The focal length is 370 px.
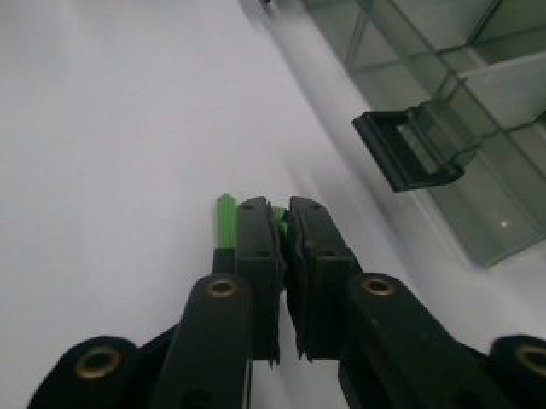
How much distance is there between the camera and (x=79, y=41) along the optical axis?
0.545ft

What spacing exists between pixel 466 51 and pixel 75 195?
0.18 meters

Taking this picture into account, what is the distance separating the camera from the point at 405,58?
12.3cm

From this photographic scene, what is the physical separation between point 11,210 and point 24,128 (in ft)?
0.12

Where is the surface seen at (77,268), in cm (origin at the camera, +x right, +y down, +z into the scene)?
(-6.4, 2.1, 11.7)

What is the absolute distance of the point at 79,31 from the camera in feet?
0.56

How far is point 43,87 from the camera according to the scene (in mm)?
151

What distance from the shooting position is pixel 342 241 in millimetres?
80

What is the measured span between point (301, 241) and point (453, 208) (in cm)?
6.8

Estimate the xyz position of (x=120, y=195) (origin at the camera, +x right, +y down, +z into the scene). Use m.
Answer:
(-0.055, -0.003, 0.131)

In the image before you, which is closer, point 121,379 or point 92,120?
point 121,379

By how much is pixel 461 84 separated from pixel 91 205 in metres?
0.12

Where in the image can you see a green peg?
[278,213]

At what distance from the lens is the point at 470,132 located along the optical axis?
4.15 inches

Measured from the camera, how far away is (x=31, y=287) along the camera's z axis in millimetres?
113

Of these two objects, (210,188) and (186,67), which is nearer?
(210,188)

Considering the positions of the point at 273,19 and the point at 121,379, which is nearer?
the point at 121,379

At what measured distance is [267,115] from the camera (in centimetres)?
15.4
